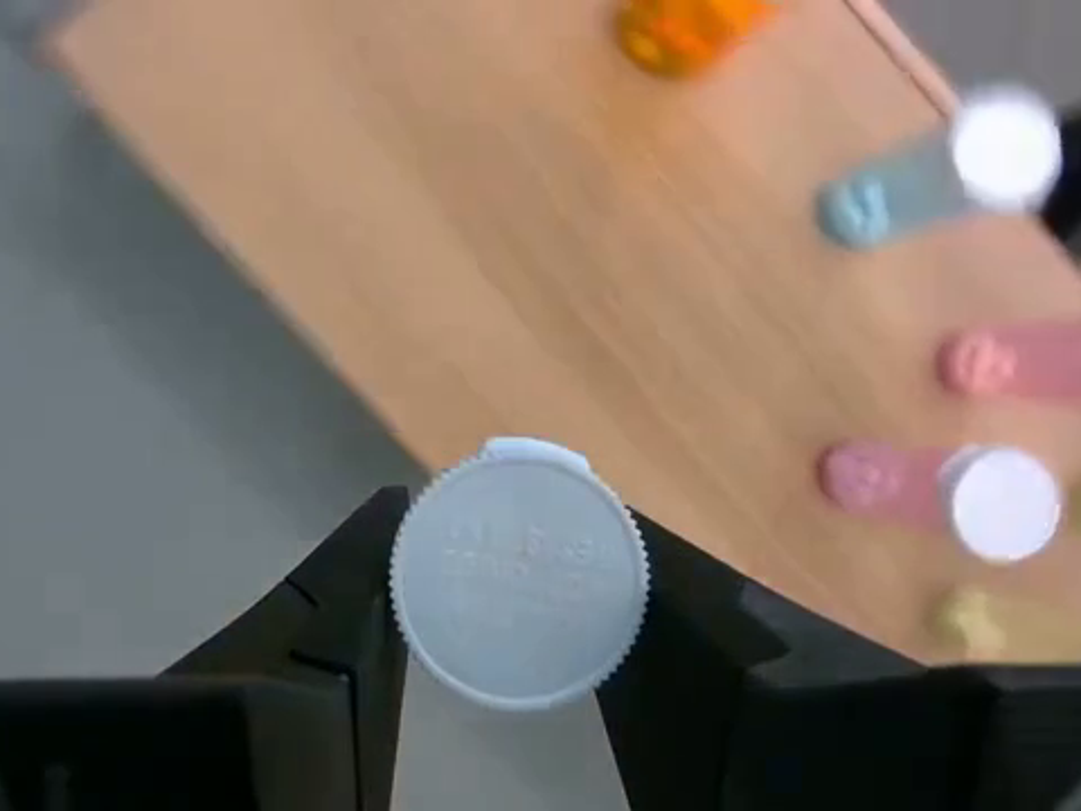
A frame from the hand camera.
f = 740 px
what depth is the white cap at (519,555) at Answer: about 74 mm
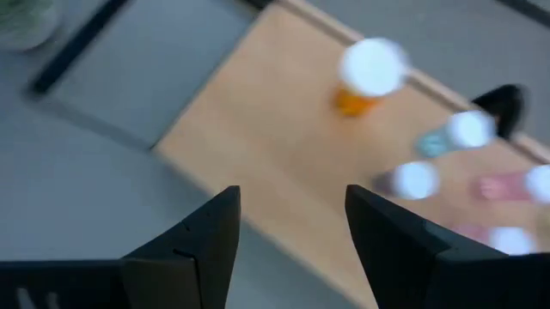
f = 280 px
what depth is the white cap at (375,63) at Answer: about 205 mm
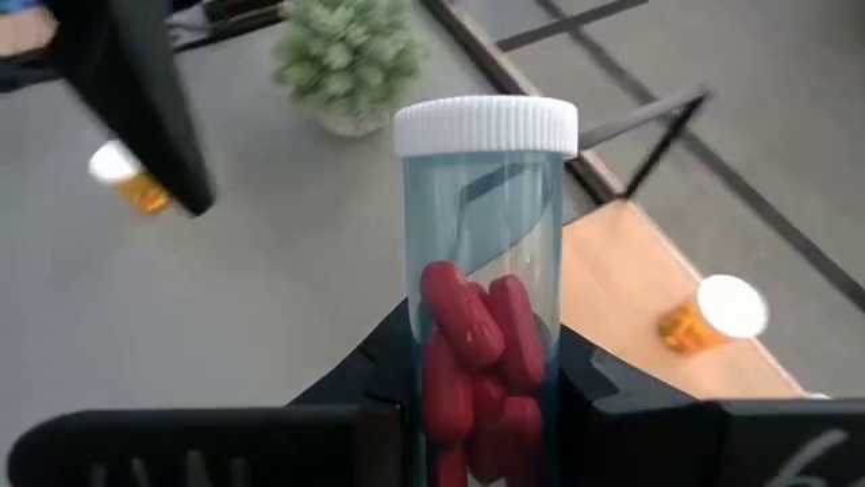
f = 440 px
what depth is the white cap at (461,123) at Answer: about 59 mm
